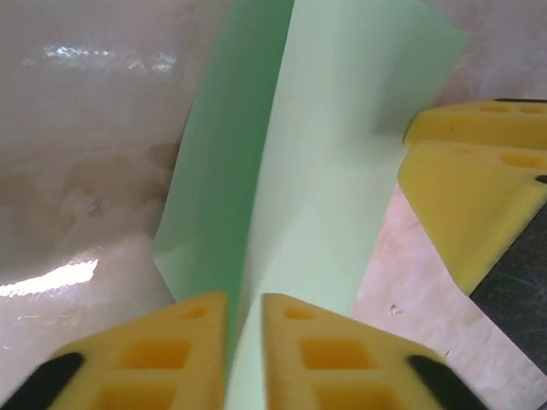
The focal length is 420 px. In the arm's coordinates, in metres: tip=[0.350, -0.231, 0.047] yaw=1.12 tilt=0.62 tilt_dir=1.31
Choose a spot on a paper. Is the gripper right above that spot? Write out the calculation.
Paper: pixel (370, 56)
Where the gripper would land: (184, 251)
Error right in the picture ≈ 0.068 m
Error up in the picture ≈ 0.051 m
Picture right, in the arm's axes = (cos(yaw), sin(yaw)) = (cos(1.12), sin(1.12)) = (0.436, 0.900)
Picture up, in the arm's axes = (-sin(yaw), cos(yaw)) = (-0.900, 0.436)
Move = error right × picture right + error up × picture up = 0.068 × (0.436, 0.900) + 0.051 × (-0.900, 0.436) = (-0.016, 0.083) m
Target = tip + move = (0.350, -0.231) + (-0.016, 0.083) = (0.334, -0.148) m
Length of the move = √((-0.016)² + 0.083²) = 0.085 m
Lined up (within 0.02 m)? 0.085 ≥ 0.02, so no
